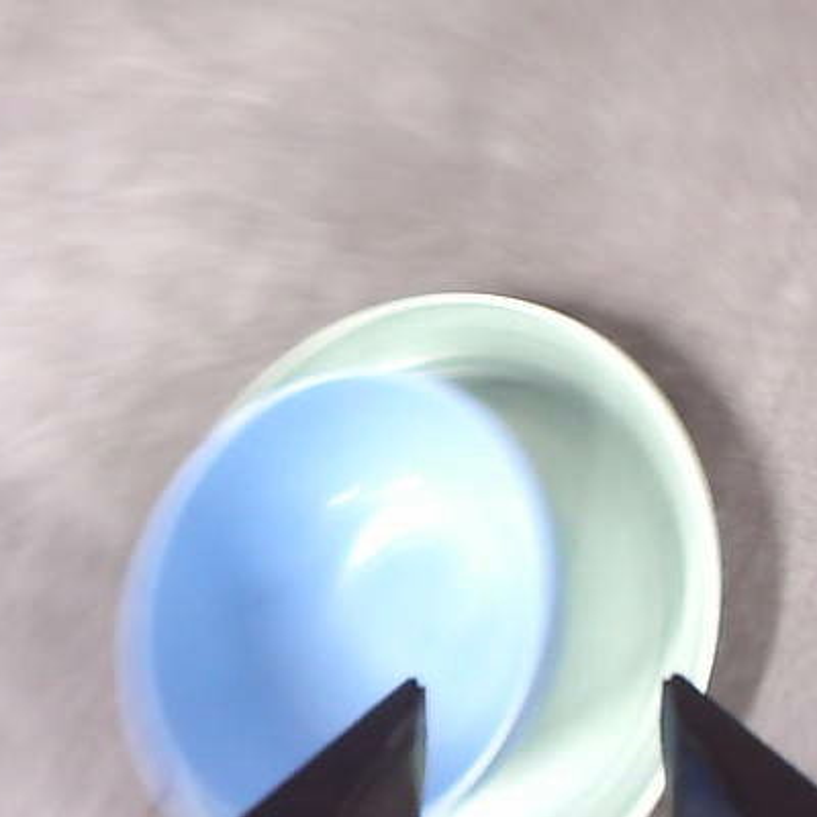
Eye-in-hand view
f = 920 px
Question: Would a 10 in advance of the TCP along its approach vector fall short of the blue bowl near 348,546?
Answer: No.

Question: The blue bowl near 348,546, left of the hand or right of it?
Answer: left

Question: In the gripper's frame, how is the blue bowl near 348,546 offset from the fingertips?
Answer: Left: 2.5 in, down: 2.2 in, forward: 6.8 in.

